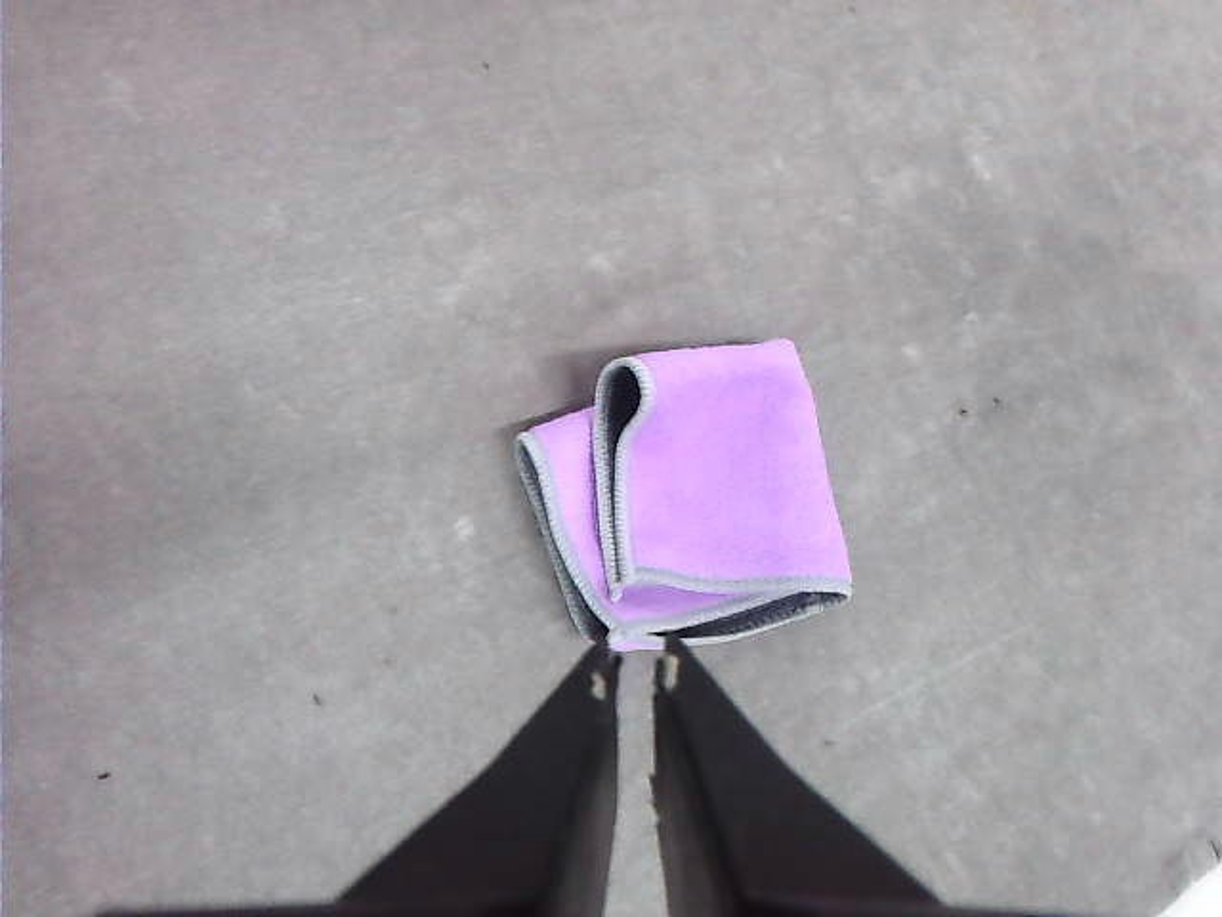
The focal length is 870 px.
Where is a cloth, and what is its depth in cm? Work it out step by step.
Pixel: (680, 495)
Opposite edges: (649, 354), (711, 641)
Size in the image = sqrt((711 - 649)**2 + (641 - 354)**2) = 294 px
True size ~ 12.6 cm
Depth = focal length * true size / size in the image = 870 * 12.6 / 294 = 37.3 cm
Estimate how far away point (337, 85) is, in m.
0.40
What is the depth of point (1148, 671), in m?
0.46
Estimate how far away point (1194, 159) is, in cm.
57.7
